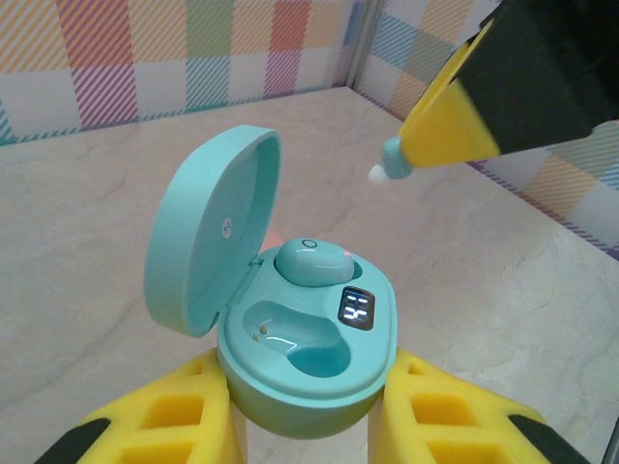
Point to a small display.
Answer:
(356, 309)

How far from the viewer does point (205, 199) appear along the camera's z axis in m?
0.067

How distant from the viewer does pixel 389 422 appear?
62 mm

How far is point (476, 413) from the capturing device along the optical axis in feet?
0.204

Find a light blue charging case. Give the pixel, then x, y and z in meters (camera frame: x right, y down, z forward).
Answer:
(319,391), at (0.003, 0.029, 0.069)

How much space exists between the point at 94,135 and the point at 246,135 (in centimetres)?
56.3

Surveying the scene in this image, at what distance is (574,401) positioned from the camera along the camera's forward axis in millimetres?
397

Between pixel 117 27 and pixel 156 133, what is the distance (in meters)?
0.150

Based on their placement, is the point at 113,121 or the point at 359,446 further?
the point at 113,121

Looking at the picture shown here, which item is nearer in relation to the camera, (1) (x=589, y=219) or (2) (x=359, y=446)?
(2) (x=359, y=446)

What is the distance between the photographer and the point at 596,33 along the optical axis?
13.9 centimetres

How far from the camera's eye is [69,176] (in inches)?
18.75

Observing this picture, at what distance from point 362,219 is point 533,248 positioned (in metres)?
0.279

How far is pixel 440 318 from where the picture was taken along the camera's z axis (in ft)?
1.443

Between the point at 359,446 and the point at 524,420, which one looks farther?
the point at 359,446

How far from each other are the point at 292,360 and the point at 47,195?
0.478 m

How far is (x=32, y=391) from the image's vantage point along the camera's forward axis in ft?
0.967

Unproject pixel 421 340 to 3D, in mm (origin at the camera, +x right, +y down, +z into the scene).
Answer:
(127, 117, 412)

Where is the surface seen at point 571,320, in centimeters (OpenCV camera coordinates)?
(34.5, 11.3, 48.5)
